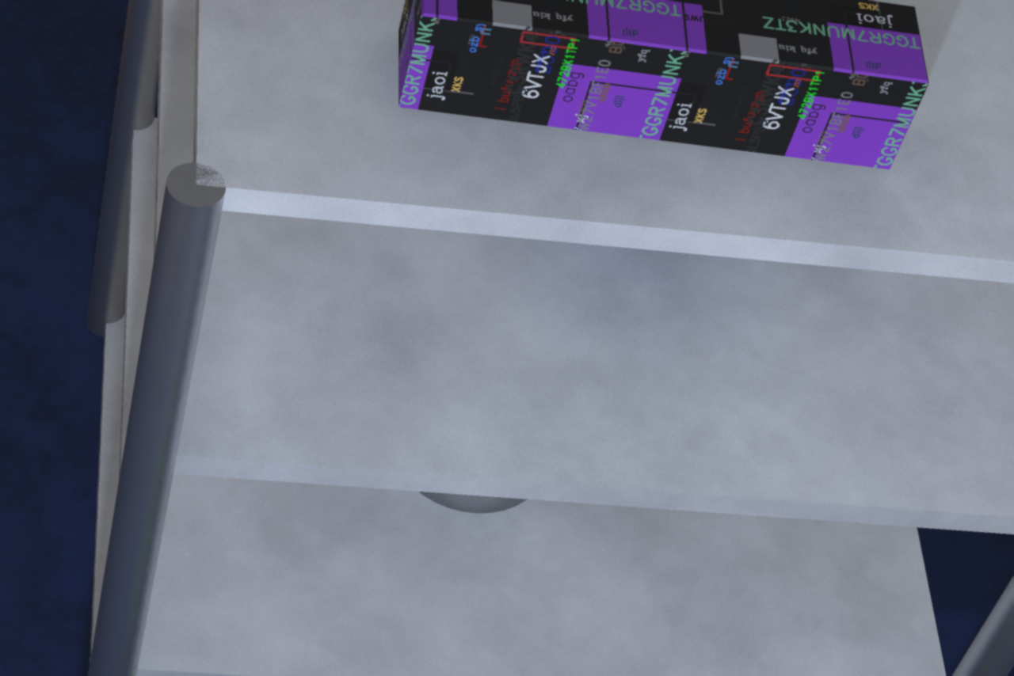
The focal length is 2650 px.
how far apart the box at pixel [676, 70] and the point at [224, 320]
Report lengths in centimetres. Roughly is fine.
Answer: 23 cm
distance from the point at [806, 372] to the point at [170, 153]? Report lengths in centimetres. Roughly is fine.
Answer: 27 cm
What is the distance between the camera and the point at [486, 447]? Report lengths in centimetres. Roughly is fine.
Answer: 102 cm
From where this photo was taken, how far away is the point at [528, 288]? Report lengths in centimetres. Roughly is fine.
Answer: 107 cm
